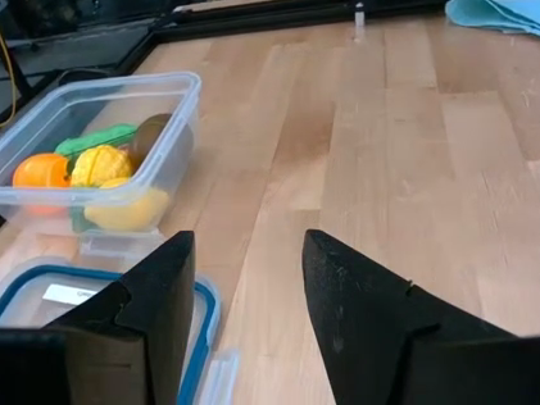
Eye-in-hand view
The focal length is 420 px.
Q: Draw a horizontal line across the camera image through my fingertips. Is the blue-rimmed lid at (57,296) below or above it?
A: Below
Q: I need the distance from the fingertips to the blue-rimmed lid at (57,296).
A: Approximately 0.225 m
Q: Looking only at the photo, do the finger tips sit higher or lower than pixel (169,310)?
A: Higher
